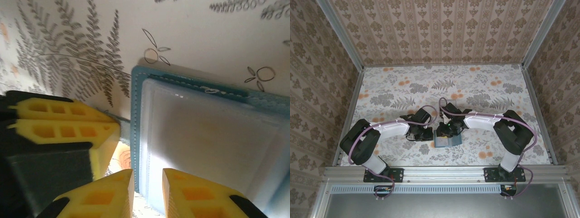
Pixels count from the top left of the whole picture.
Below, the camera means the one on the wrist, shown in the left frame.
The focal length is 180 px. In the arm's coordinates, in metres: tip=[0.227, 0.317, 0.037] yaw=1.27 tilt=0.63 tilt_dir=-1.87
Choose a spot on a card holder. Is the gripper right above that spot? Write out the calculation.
Card holder: at (208, 136)
Where the gripper would land: (163, 160)
Gap right in the image ~ 0.024 m
Gap up in the image ~ 0.025 m
Image right, in the arm's axes = (cos(yaw), sin(yaw)) = (cos(1.27), sin(1.27)) = (0.296, 0.955)
Image up, in the arm's axes = (-sin(yaw), cos(yaw)) = (-0.955, 0.296)
Move = gap right * image right + gap up * image up = 0.024 * (0.296, 0.955) + 0.025 * (-0.955, 0.296) = (-0.017, 0.030) m
New position = tip + move = (0.227, 0.317) + (-0.017, 0.030) = (0.210, 0.347) m
Distance to move = sqrt((-0.017)**2 + 0.030**2) = 0.034 m
Lined up (within 0.02 m)? 0.034 >= 0.02, so no
